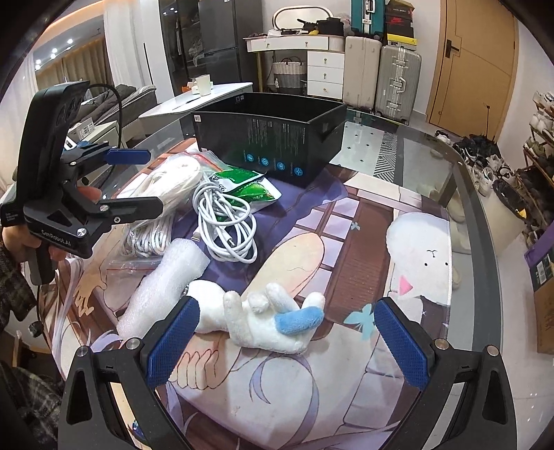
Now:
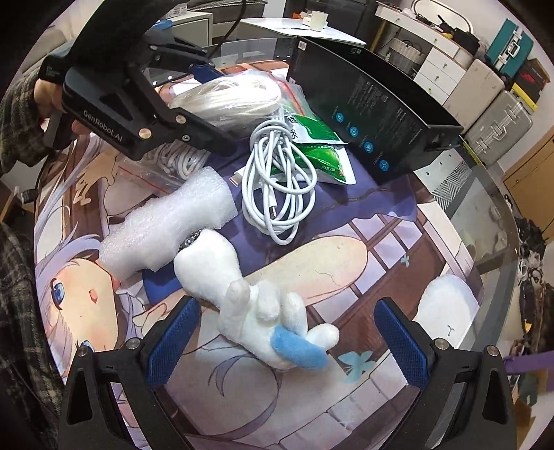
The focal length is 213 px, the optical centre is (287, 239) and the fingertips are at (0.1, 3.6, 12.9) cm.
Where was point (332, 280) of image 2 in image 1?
[303, 270]
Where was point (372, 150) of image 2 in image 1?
[284, 166]
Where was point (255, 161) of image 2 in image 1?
[203, 217]
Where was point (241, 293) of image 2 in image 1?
[232, 298]
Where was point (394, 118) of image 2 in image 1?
[283, 133]
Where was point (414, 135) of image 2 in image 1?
[303, 136]
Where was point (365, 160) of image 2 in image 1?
[285, 177]
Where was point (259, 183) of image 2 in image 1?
[215, 232]
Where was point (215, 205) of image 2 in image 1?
[191, 259]
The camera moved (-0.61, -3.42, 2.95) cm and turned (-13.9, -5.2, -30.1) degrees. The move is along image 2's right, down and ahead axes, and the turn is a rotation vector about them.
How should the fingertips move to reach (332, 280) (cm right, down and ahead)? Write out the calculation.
In image 1: (303, 270)
Lens distortion: small
Without the rotation = (303, 270) rotated by (13.9, 5.2, 30.1) degrees = (317, 229)
Parallax in y = 229 − 280 = -51 px
Pixels from centre = 229 − 239 = -10 px
Depth = (focal length × move down − pixels from centre × move ahead) ÷ parallax = (213 × (-3.42) − (-10) × 2.95) ÷ (-51) = (-728.46 − (-29.5)) ÷ (-51) = -698.96 ÷ (-51) = 13.7 cm
Right of the camera = (x − centre x) × depth ÷ focal length = (332 − 287) × 13.7 ÷ 213 = 2.9 cm
Down from the camera = (y − centre y) × depth ÷ focal length = (280 − 239) × 13.7 ÷ 213 = 2.6 cm
From the fingertips = (right, down, depth) − fingertips = (2.9, 2.6, 13.7) − (0.1, 3.6, 12.9) = (2.8, -1.0, 0.8) cm
Would the fingertips close on that exact spot? maybe
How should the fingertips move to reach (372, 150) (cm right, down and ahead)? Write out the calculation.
In image 1: (284, 166)
Lens distortion: too large to triangulate
Depth ≈ 16.2 cm
Right of the camera ≈ 7.3 cm
Down from the camera ≈ -7.7 cm
From the fingertips = (right, down, depth) − fingertips = (7.3, -7.7, 16.2) − (0.1, 3.6, 12.9) = (7.2, -11.3, 3.3) cm
Would the fingertips close on that exact spot? no
